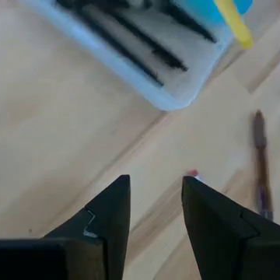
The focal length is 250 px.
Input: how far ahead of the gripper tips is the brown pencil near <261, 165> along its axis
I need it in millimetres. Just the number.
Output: 167
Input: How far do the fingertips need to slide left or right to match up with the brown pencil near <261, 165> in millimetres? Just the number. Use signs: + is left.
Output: -137
